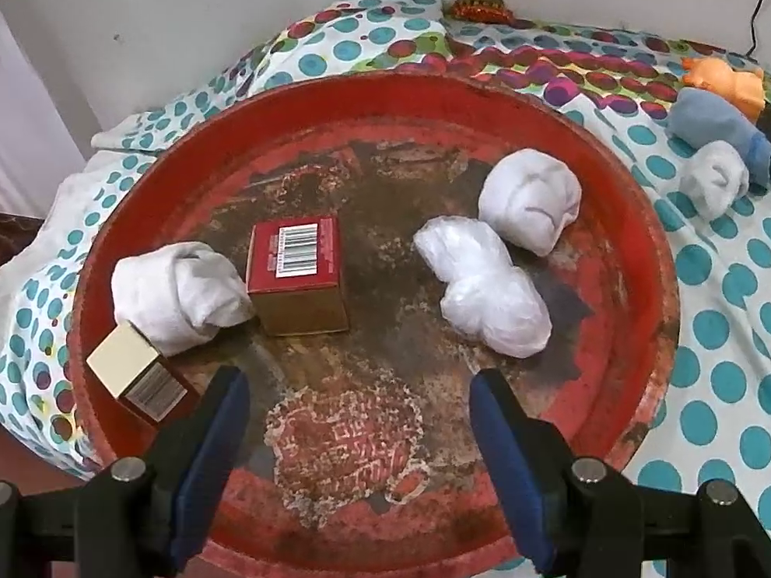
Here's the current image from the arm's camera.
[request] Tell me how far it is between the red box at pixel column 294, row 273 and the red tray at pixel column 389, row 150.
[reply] 14.7 cm
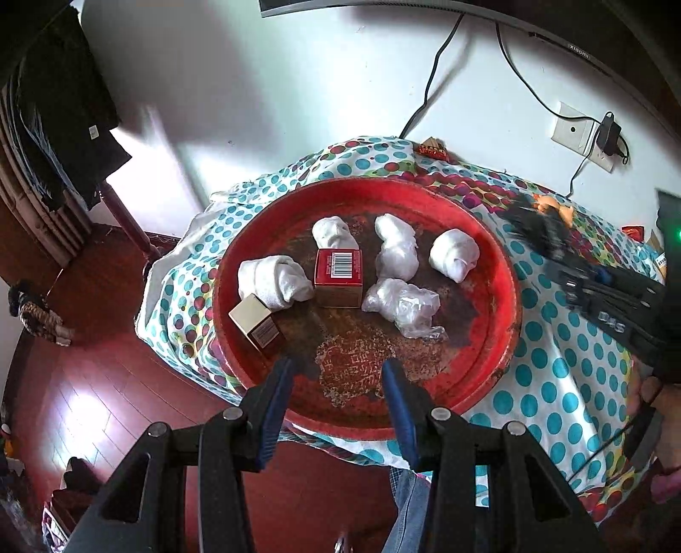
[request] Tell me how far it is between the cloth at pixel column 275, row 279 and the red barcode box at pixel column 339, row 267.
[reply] 6.1 cm
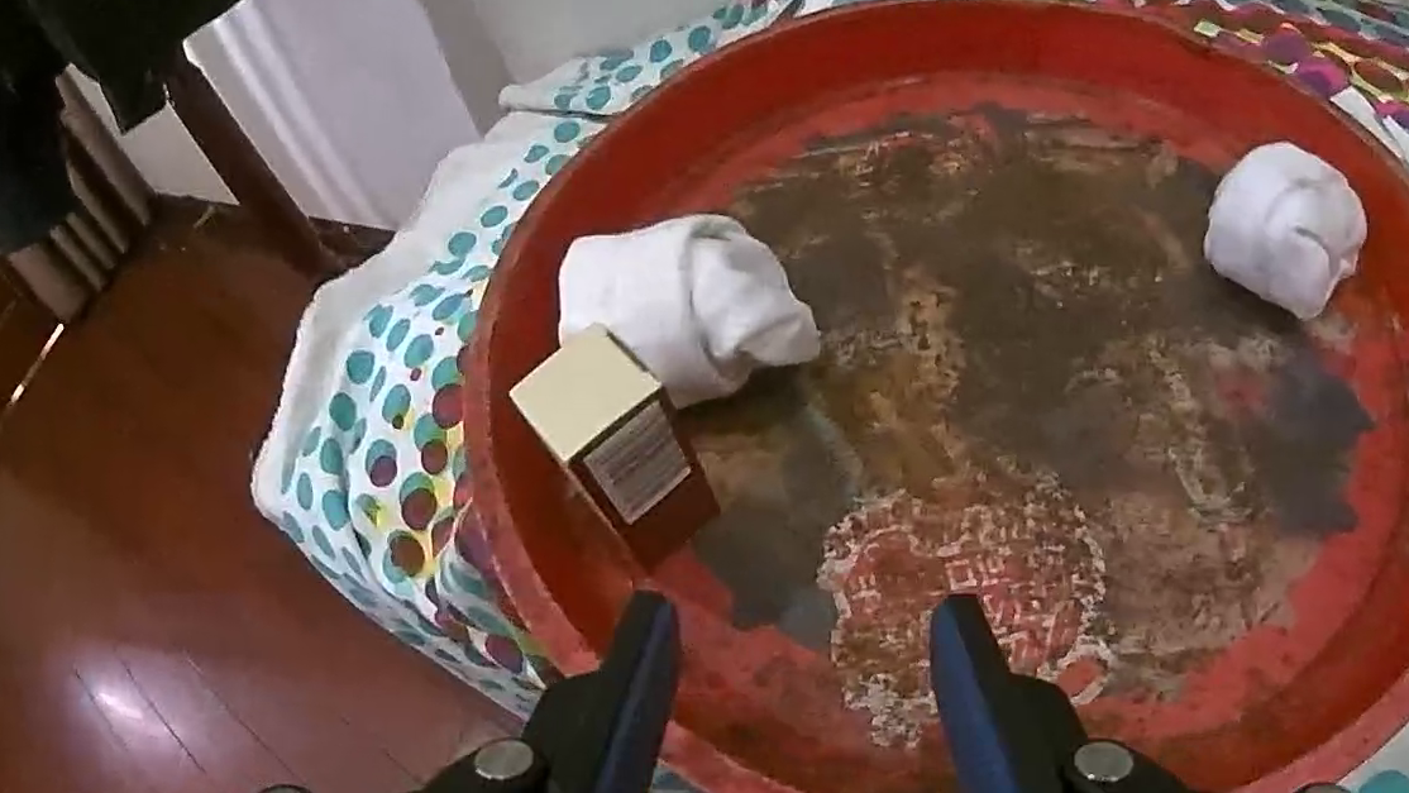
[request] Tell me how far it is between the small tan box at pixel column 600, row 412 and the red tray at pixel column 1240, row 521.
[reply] 17.0 cm
